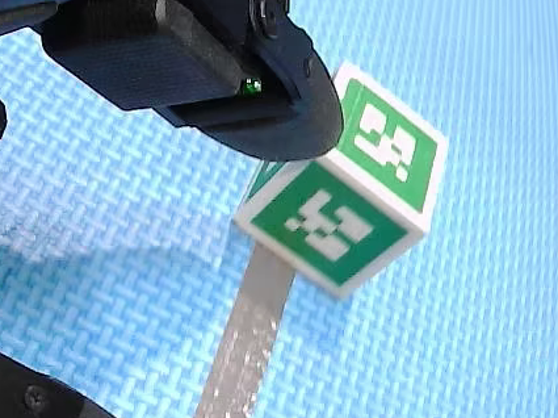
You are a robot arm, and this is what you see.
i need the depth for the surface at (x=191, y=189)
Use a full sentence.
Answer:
The surface at (x=191, y=189) has a depth from the camera of 19.7 centimeters.
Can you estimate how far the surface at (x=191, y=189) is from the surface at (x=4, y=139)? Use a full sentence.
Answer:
The estimated distance from the surface at (x=191, y=189) to the surface at (x=4, y=139) is 4.2 centimeters.
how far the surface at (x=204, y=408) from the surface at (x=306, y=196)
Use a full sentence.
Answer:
The real-world distance between the surface at (x=204, y=408) and the surface at (x=306, y=196) is approximately 4.7 centimeters.
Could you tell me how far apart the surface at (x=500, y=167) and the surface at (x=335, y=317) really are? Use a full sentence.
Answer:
Measured in 3D, the distance from the surface at (x=500, y=167) to the surface at (x=335, y=317) is 9.4 centimeters.
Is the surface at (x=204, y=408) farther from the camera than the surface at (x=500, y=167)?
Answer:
No.
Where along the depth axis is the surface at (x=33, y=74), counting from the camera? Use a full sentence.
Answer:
The distance from the camera to the surface at (x=33, y=74) comes out to 18.9 centimeters.
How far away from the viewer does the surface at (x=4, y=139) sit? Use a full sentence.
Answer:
Measured from the camera, the surface at (x=4, y=139) is 17.8 centimeters away.
